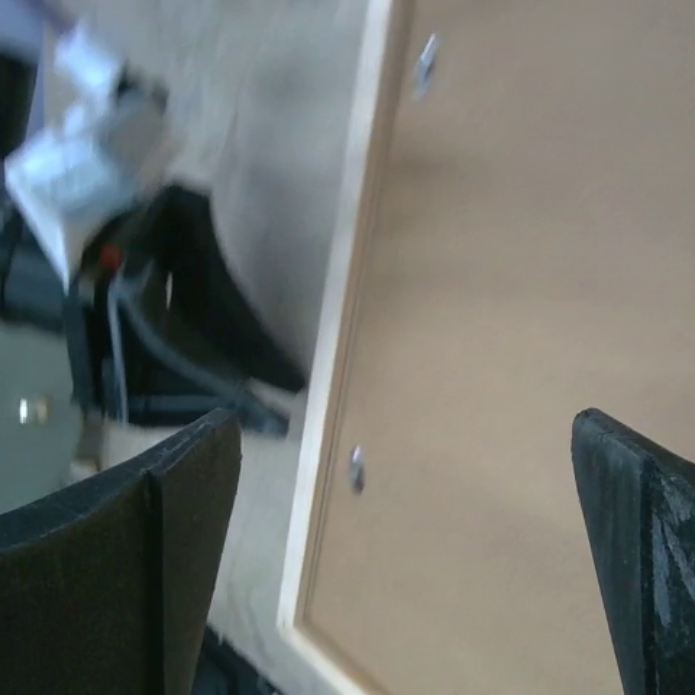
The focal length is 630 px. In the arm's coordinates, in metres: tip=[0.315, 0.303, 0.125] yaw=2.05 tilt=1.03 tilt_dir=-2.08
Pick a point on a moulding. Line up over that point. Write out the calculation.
Moulding: pixel (345, 275)
Going straight down, the gripper lands at: (615, 376)
Offset right in the image ≈ -0.134 m
Offset up in the image ≈ 0.040 m
Image right, in the arm's axes = (cos(yaw), sin(yaw)) = (cos(2.05), sin(2.05)) = (-0.461, 0.887)
Image up, in the arm's axes = (-sin(yaw), cos(yaw)) = (-0.887, -0.461)
Move = offset right * image right + offset up * image up = -0.134 * (-0.461, 0.887) + 0.040 * (-0.887, -0.461) = (0.026, -0.137) m
Goal = tip + move = (0.315, 0.303) + (0.026, -0.137) = (0.341, 0.166) m
Distance to move = sqrt(0.026^2 + (-0.137)^2) = 0.139 m
Already lined up (within 0.02 m)? 0.139 >= 0.02, so no
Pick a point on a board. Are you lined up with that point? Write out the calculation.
Board: pixel (684, 217)
Going straight down, the gripper lands at: (615, 376)
Offset right in the image ≈ 0.023 m
Offset up in the image ≈ 0.056 m
Image right, in the arm's axes = (cos(yaw), sin(yaw)) = (cos(2.05), sin(2.05)) = (-0.461, 0.887)
Image up, in the arm's axes = (-sin(yaw), cos(yaw)) = (-0.887, -0.461)
Move = offset right * image right + offset up * image up = 0.023 * (-0.461, 0.887) + 0.056 * (-0.887, -0.461) = (-0.060, -0.005) m
Goal = tip + move = (0.315, 0.303) + (-0.060, -0.005) = (0.255, 0.298) m
Distance to move = sqrt((-0.060)^2 + (-0.005)^2) = 0.060 m
Lined up (within 0.02 m)? 0.060 >= 0.02, so no
